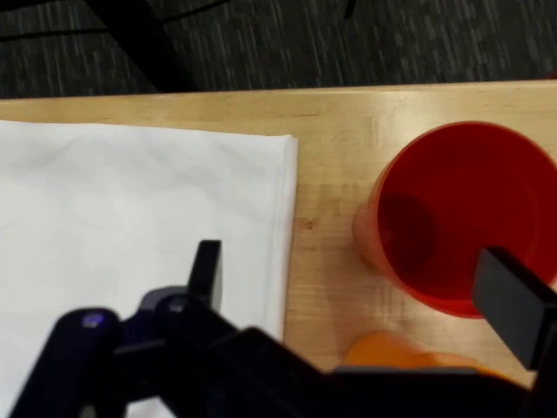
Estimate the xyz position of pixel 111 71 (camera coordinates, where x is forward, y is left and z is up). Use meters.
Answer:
(1.475, 0.535, 0.442)

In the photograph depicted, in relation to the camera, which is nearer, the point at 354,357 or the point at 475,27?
the point at 354,357

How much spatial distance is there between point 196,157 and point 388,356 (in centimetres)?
20.3

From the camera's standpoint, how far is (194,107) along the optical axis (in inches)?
14.77

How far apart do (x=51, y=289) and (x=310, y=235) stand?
20.7 cm

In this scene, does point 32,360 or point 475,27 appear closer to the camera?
point 32,360

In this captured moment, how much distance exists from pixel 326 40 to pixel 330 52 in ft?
0.128

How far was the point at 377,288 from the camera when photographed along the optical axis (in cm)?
35.8

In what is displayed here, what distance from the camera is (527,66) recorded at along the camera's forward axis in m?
1.428

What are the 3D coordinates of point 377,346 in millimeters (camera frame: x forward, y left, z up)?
(306, -65, -90)

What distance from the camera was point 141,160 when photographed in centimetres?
36.5

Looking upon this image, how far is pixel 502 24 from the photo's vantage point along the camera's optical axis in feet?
4.715

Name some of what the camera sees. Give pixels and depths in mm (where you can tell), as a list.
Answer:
- white cloth (70, 237): 362 mm
- red cup (468, 219)

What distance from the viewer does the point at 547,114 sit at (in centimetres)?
36.9

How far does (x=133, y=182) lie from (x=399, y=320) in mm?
233

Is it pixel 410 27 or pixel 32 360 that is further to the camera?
pixel 410 27

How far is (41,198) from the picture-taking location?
0.365 metres

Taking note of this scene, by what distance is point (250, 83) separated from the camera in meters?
1.456
